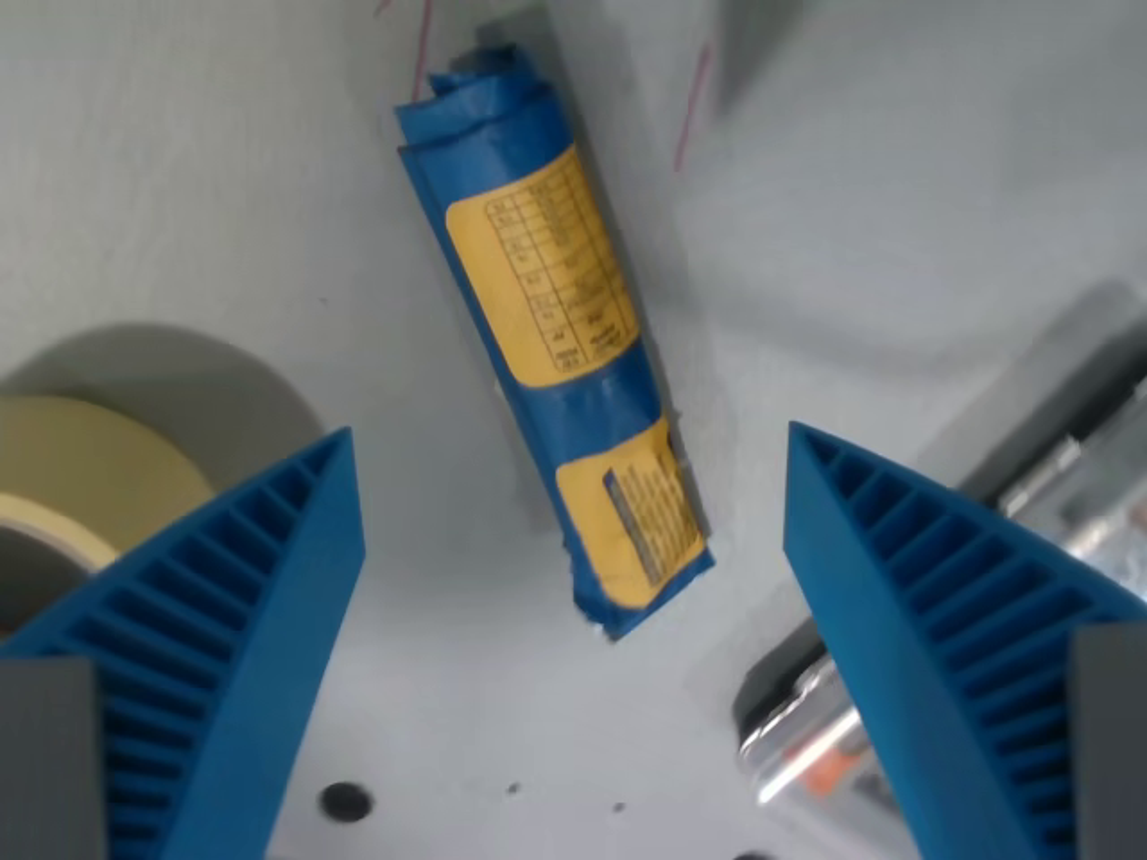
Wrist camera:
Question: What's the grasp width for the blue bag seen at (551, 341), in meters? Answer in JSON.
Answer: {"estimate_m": 0.038}

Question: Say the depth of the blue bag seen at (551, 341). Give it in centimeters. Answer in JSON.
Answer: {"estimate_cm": 25.5}

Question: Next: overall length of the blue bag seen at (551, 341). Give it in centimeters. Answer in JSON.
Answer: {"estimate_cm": 14.7}

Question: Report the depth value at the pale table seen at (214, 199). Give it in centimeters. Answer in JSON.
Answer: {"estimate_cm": 26.8}

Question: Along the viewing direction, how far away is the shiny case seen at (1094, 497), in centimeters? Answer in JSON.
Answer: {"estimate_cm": 29.0}

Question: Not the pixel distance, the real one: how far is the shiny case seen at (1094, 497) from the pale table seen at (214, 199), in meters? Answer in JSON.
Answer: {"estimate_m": 0.239}

